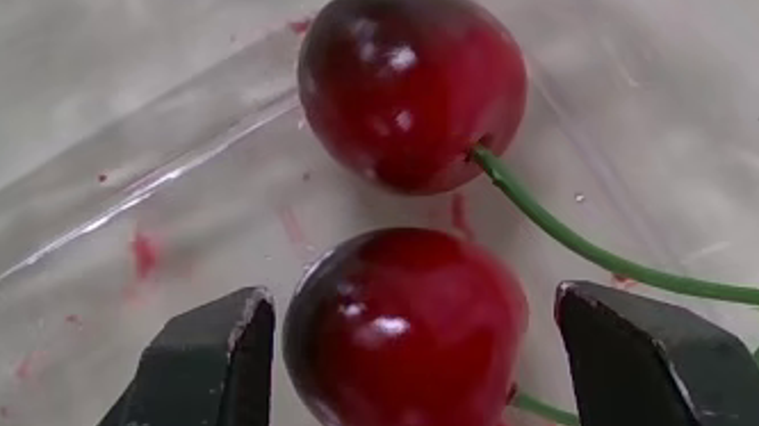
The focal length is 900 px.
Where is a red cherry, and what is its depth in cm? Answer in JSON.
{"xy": [411, 76], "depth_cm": 10.8}
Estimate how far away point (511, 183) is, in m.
0.12
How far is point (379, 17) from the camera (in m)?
0.11
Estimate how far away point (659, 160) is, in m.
0.13
